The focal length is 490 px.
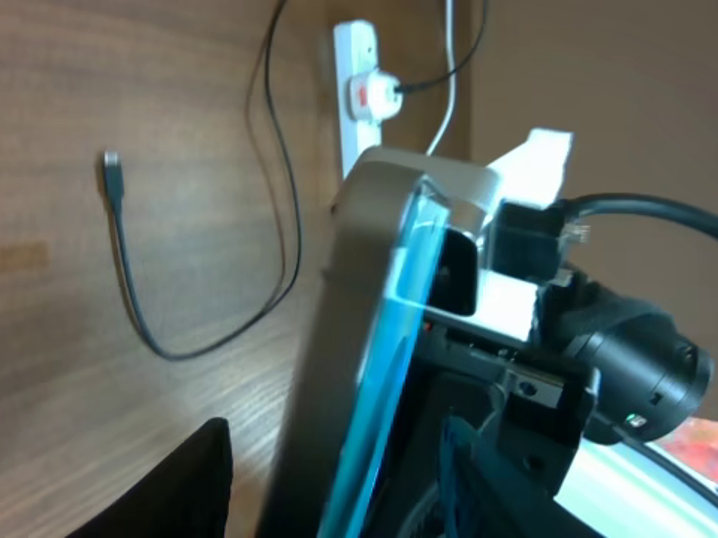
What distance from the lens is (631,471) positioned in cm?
25.8

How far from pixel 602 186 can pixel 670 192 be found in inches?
3.73

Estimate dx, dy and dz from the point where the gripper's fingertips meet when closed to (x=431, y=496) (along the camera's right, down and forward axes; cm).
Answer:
(2.4, 2.7, 3.6)

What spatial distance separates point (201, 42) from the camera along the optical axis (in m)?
0.38

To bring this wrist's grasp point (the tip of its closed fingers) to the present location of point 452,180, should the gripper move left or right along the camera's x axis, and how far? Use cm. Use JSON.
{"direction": "right", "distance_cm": 2.7}

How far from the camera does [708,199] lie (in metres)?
0.73

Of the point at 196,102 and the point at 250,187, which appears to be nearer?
the point at 196,102

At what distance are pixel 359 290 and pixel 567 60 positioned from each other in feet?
2.77

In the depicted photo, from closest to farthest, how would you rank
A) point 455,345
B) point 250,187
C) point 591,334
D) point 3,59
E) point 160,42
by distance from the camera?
point 455,345 → point 591,334 → point 3,59 → point 160,42 → point 250,187

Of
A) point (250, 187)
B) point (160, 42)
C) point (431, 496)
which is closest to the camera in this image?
point (431, 496)

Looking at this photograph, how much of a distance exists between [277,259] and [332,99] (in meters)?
0.19

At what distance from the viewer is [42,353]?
29.8 cm

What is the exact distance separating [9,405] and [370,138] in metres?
0.42

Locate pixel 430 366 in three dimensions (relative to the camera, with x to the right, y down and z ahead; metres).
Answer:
(0.022, 0.031, 0.154)

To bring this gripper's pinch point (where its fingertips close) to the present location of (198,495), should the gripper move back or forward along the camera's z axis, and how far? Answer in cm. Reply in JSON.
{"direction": "back", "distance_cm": 2.3}

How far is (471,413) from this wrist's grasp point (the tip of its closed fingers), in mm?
59

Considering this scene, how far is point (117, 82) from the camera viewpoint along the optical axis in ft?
1.07

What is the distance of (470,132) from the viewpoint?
2.853 ft

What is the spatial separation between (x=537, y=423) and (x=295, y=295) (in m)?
0.36

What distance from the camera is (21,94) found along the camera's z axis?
0.28 metres

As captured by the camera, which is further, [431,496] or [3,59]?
[3,59]

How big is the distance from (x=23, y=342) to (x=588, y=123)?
802 mm

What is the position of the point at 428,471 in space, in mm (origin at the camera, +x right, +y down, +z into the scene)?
(19, 55, 132)

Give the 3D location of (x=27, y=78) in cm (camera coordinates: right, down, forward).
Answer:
(-19.7, -11.4, 27.9)

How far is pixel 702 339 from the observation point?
0.78 meters

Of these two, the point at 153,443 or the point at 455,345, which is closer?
the point at 455,345

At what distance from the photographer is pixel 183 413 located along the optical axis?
395 mm
